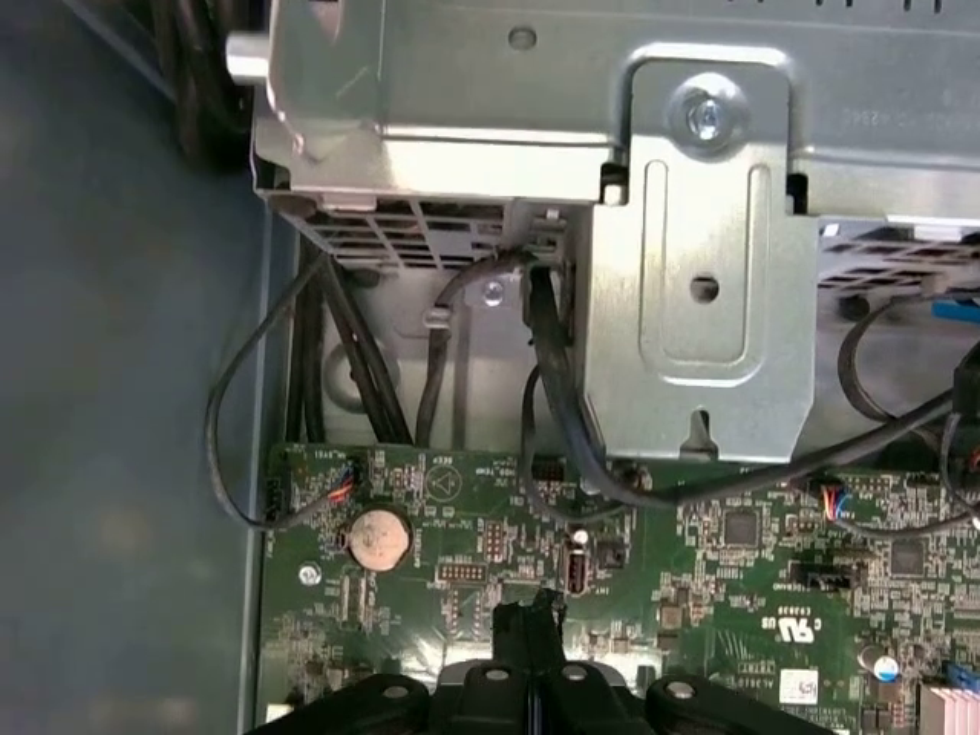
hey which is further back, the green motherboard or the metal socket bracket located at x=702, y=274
green motherboard
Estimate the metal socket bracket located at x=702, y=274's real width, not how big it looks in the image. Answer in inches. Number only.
1.9
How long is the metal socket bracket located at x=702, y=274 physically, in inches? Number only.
2.9
